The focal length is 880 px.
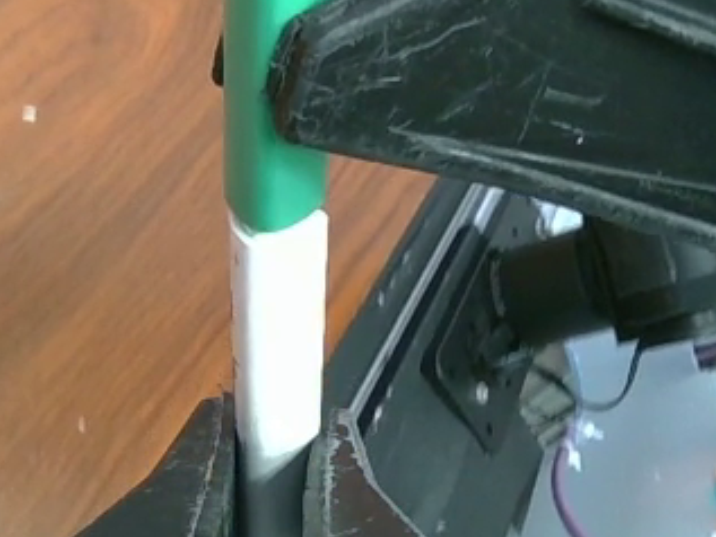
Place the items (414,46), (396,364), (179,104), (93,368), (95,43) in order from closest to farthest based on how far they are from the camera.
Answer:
(414,46) < (93,368) < (95,43) < (179,104) < (396,364)

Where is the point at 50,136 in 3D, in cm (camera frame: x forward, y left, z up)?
(31.3, 11.1, 4.8)

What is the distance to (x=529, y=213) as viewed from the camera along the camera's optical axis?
1.931ft

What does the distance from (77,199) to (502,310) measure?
0.888 ft

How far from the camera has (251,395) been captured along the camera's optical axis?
122 mm

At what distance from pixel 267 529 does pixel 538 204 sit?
1.636 ft

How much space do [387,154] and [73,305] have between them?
0.23 m

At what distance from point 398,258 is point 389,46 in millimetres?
383

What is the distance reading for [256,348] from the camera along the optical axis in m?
0.12

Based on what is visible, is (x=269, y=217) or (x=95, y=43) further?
(x=95, y=43)

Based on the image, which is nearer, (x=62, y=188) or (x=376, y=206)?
(x=62, y=188)

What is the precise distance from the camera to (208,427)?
0.415 ft

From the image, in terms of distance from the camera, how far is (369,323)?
437mm

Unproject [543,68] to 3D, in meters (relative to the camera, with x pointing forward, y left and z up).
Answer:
(0.103, -0.021, 0.023)

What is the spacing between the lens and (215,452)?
11.8cm

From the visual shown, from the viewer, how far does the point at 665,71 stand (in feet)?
0.36

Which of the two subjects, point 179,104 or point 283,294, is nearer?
point 283,294

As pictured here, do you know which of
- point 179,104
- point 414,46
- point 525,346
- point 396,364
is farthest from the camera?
point 525,346

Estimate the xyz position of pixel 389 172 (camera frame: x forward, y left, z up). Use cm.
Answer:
(49.1, -1.7, 5.3)

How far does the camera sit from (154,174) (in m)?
0.35

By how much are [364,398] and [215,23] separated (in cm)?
18.8

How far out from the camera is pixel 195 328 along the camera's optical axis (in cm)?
34.3
